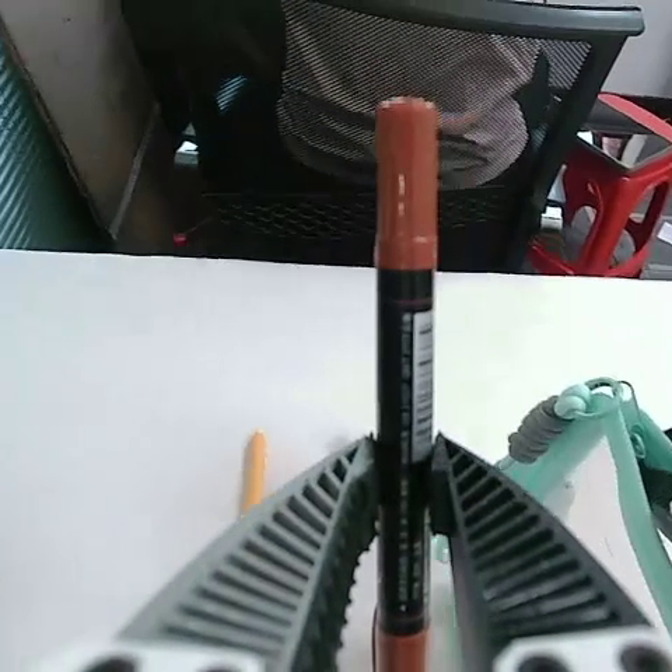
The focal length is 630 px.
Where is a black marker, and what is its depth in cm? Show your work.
Pixel: (406, 322)
Edges: (377, 384), (433, 385)
Size in the image = √((433 − 377)² + (385 − 384)²) = 56 px
Actual size ≈ 1.1 cm
Depth = focal length × actual size ÷ size in the image = 630 × 1.1 ÷ 56 = 12.4 cm
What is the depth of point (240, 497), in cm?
43.8
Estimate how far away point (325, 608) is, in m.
0.091
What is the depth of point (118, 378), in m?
0.498
